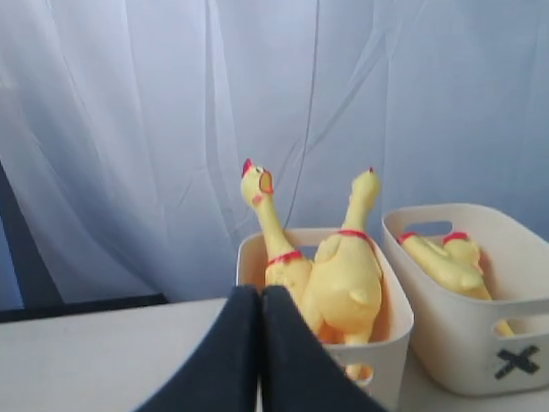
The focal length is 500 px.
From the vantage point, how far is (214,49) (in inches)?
30.91

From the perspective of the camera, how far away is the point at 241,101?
828mm

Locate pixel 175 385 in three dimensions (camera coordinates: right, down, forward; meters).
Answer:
(-0.015, 0.027, 0.076)

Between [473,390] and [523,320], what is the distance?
0.481 feet

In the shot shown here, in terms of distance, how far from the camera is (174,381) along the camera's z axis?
3.03 inches

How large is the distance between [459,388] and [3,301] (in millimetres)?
1018

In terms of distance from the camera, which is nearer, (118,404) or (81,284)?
(118,404)

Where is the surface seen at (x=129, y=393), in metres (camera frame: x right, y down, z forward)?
(-0.178, 0.228, 0.620)

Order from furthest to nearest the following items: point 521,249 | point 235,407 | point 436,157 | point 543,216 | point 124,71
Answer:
point 543,216 > point 436,157 > point 124,71 > point 521,249 > point 235,407

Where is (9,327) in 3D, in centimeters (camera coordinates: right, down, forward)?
(-39.2, 17.9, 74.2)

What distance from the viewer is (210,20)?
0.77 meters

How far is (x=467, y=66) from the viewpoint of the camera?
2.797ft

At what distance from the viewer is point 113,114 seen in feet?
2.66

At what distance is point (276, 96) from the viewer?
834 mm

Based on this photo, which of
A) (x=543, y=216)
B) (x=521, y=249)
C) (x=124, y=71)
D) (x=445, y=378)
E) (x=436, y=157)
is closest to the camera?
(x=445, y=378)

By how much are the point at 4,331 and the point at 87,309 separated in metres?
0.35

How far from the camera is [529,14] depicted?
82.7 centimetres

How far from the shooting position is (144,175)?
0.86 m

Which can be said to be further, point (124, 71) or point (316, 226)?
point (316, 226)

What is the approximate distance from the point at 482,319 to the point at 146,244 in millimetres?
612

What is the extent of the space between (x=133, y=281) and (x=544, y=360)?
2.502ft

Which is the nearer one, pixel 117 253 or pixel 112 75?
pixel 112 75

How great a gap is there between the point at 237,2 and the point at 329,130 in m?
0.26
